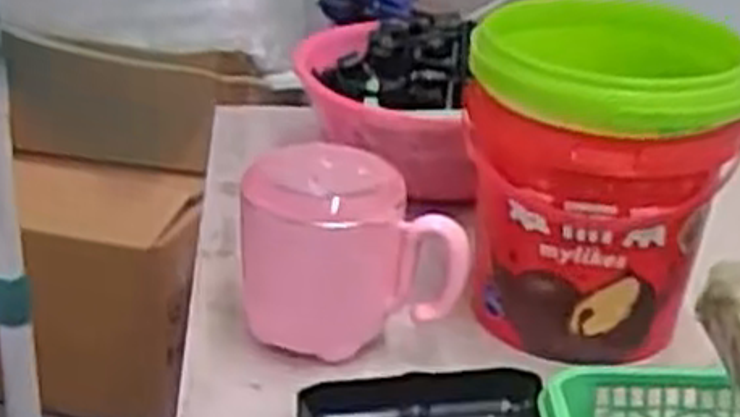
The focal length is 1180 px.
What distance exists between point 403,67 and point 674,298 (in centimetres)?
25.3

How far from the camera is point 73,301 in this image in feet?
5.545

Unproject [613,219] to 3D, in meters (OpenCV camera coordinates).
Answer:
(0.113, 0.005, 0.550)

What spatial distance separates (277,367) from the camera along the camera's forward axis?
0.578 metres

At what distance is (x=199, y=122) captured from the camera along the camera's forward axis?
1238 mm

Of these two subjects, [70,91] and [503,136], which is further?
[70,91]

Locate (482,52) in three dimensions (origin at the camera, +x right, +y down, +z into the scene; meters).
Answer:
(0.054, -0.075, 0.573)

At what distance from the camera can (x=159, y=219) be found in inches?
61.40

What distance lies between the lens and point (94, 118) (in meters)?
1.346

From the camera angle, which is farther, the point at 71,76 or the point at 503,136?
the point at 71,76

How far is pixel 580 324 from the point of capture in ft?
1.922

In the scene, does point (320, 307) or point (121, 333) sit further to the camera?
point (121, 333)

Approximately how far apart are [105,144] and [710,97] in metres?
0.959

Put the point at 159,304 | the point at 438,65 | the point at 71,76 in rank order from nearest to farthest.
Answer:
the point at 438,65 < the point at 71,76 < the point at 159,304

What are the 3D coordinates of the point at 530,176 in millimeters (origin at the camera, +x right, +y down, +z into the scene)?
(75, -15, 552)

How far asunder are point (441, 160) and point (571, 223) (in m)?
0.155

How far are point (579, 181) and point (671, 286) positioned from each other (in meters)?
0.078

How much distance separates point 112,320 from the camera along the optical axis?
5.520 ft

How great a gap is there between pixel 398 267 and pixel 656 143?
0.449 feet

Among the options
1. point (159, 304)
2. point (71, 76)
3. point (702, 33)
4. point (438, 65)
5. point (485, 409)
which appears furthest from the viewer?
point (159, 304)

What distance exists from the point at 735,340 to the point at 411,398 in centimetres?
18.9

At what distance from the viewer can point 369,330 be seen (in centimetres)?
59.1

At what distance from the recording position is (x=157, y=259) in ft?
5.224
